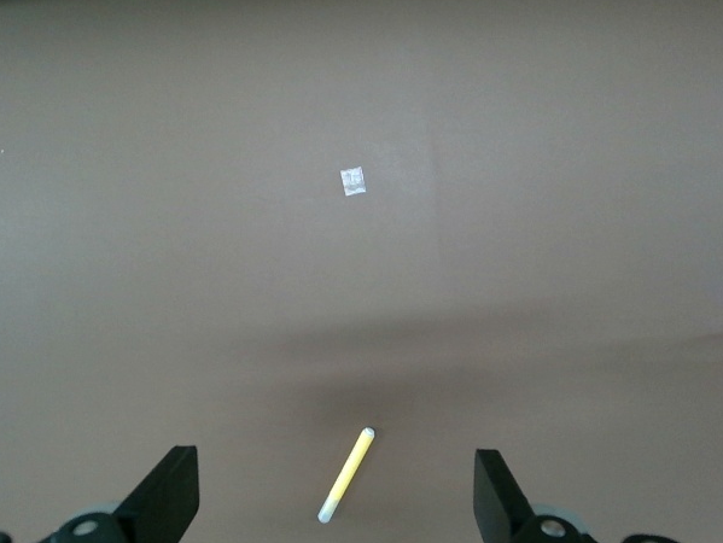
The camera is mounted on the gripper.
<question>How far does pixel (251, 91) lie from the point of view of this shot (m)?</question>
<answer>about 0.540 metres</answer>
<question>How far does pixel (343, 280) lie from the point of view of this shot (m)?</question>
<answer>about 0.551 metres</answer>
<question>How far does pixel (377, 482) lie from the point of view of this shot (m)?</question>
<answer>about 0.569 metres</answer>
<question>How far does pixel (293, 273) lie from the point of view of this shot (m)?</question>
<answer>about 0.554 metres</answer>
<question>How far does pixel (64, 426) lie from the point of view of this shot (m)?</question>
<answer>about 0.591 metres</answer>
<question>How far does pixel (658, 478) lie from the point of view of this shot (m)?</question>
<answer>about 0.546 metres</answer>
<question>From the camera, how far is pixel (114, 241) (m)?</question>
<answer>about 0.566 metres</answer>
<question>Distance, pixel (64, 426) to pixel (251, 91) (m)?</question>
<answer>about 0.479 metres</answer>
